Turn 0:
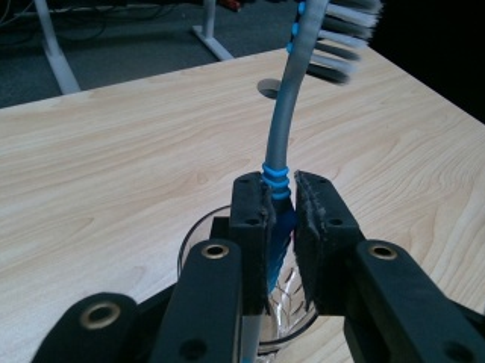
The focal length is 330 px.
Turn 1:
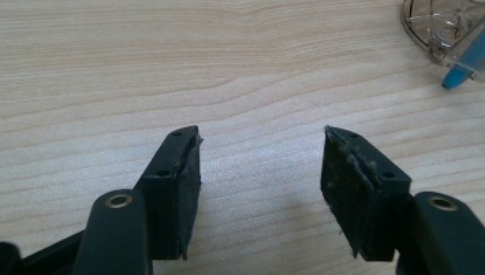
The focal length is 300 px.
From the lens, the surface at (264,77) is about 14.9 centimeters away.
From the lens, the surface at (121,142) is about 12.3 centimeters away.
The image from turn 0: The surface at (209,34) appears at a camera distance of 175.7 centimeters.
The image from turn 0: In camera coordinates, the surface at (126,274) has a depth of 25.5 centimeters.
